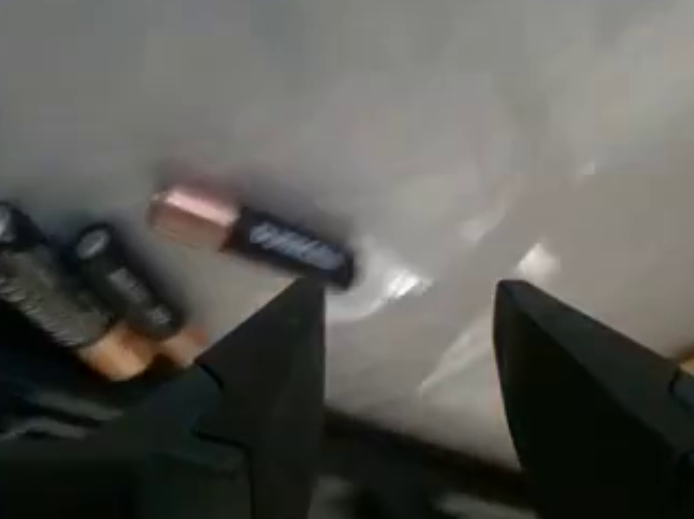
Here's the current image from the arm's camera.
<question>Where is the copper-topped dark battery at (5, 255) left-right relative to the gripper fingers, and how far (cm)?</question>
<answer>6.9 cm to the left</answer>
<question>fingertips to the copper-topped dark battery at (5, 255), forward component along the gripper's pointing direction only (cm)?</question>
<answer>2.0 cm</answer>
